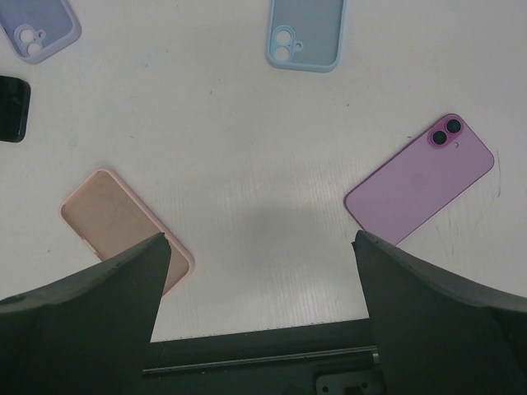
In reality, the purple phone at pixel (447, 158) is 7.0 centimeters wide.
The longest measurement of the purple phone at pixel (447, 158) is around 14.6 centimeters.
